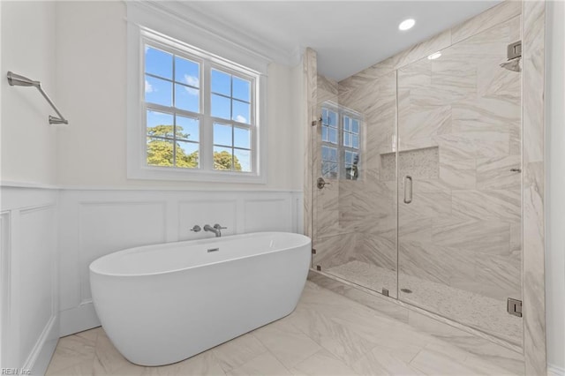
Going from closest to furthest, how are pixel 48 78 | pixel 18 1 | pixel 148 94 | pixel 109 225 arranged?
pixel 18 1 < pixel 48 78 < pixel 109 225 < pixel 148 94

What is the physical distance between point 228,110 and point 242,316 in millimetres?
1961

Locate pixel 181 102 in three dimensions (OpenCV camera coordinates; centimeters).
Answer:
(-96, -81, 225)

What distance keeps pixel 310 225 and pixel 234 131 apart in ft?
4.39

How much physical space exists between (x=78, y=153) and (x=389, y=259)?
111 inches

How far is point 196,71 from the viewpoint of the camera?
7.68ft

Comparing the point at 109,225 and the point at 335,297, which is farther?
the point at 335,297

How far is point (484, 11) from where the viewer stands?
2156 mm

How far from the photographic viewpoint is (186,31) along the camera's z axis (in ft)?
7.07

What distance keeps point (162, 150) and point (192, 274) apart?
1290 mm

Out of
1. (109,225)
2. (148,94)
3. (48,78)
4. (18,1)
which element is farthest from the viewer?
(148,94)

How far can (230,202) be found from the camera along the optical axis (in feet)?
7.84

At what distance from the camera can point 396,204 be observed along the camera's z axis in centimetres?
238

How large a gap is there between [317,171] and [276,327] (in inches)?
64.9

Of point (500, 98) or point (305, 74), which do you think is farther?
point (305, 74)

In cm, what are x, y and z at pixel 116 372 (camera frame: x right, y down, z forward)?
(-88, 98, 127)

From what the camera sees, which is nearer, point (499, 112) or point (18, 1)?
point (18, 1)

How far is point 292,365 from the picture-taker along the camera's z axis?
4.35 ft

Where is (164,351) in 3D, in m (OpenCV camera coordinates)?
(-0.64, 0.89, 1.30)

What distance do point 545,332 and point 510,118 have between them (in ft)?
4.89

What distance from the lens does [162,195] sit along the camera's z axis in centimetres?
199

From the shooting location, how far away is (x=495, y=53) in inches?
69.4

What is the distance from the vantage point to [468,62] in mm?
1995
